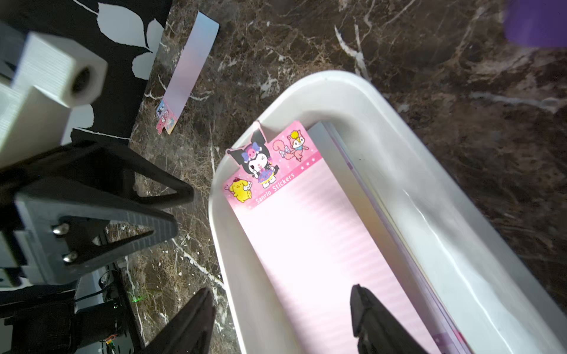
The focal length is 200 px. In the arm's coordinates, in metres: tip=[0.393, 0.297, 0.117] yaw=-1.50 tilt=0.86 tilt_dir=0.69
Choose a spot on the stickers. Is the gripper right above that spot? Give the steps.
Stickers: at (307, 245)
Going straight down, the gripper lands at: (334, 269)
Offset right in the image: about -0.019 m
Offset up in the image: about 0.016 m
Image right, in the arm's axes = (cos(yaw), sin(yaw)) = (cos(-1.50), sin(-1.50)) = (0.071, -0.997)
Image up, in the arm's axes = (-sin(yaw), cos(yaw)) = (0.997, 0.071)
Move = offset right * image right + offset up * image up = -0.019 * (0.071, -0.997) + 0.016 * (0.997, 0.071) = (0.015, 0.020) m
New position = tip + move = (0.393, 0.297) + (0.015, 0.020) = (0.408, 0.317) m
Distance to move = sqrt(0.015^2 + 0.020^2) = 0.025 m
Lined up (within 0.02 m)? 0.025 >= 0.02, so no
